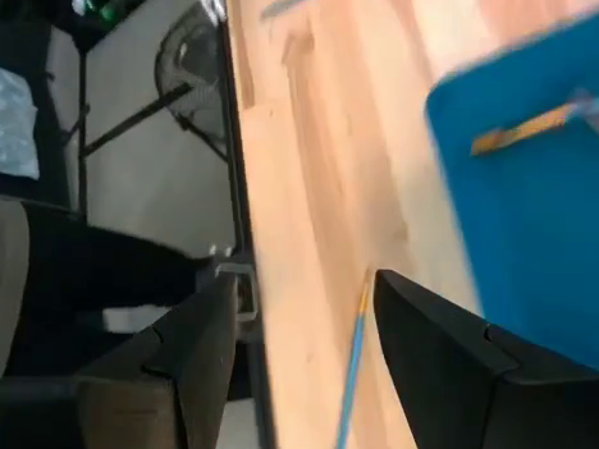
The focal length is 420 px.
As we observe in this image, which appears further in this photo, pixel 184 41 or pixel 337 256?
pixel 184 41

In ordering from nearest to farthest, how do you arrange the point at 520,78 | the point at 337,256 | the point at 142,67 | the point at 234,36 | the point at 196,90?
the point at 520,78 → the point at 337,256 → the point at 234,36 → the point at 196,90 → the point at 142,67

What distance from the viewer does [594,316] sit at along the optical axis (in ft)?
0.81

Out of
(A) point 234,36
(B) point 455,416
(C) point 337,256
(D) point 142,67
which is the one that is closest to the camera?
(B) point 455,416

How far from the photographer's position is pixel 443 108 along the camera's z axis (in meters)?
0.26

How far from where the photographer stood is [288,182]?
0.38 metres

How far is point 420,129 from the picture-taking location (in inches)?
12.62

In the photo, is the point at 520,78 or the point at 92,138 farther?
the point at 92,138

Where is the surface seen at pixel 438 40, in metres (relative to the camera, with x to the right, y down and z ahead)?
(0.106, -0.141, 0.325)

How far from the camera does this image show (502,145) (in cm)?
28.4

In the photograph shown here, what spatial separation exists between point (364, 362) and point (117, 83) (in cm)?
227.4

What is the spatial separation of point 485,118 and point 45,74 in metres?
2.89

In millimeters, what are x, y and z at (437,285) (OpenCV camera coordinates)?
(95, 43, 295)

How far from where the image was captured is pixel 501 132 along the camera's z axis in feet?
0.93

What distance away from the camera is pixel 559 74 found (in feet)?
0.81

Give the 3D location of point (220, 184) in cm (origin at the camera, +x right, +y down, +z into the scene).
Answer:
(-30.7, -15.4, 160.2)

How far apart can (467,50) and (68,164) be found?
2.39 metres

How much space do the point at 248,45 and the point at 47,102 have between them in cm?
245.2

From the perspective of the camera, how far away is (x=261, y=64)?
420mm

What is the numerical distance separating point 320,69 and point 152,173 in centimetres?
162.1

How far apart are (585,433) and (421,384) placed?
0.04 m

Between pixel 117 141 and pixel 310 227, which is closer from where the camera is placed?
pixel 310 227

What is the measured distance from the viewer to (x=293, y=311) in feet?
1.16
